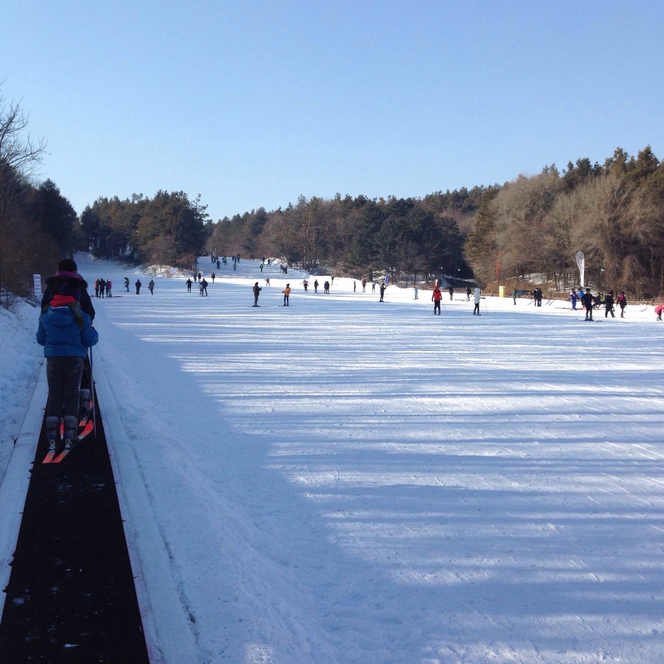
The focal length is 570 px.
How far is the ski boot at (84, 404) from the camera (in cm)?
600.8
